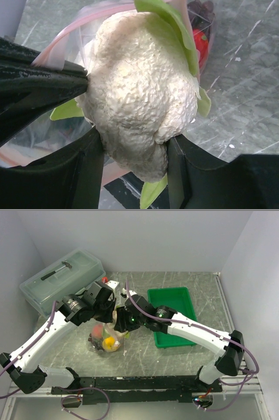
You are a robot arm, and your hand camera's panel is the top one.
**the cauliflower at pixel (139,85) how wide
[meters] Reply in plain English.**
The width of the cauliflower at pixel (139,85) is 0.068 m.

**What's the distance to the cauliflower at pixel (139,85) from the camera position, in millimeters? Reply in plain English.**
From the lens, the cauliflower at pixel (139,85) is about 99 mm away.

